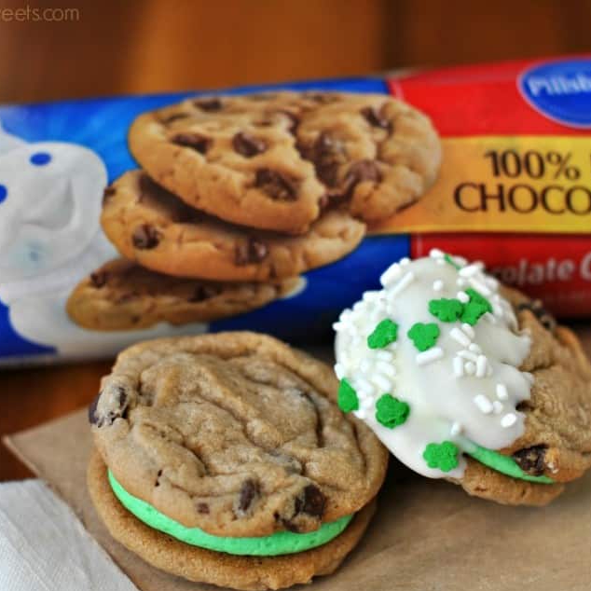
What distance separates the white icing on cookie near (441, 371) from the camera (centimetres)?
The depth is 31.2 centimetres.

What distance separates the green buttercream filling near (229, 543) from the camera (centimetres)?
The depth is 30.2 centimetres.

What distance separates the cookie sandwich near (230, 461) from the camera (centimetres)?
The depth is 30.5 centimetres.

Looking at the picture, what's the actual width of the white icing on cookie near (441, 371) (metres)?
It's about 0.038 metres across.

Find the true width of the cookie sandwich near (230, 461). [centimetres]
Maybe 6.4 centimetres.

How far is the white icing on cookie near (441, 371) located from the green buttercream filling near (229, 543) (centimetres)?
Estimated: 5.8 centimetres.

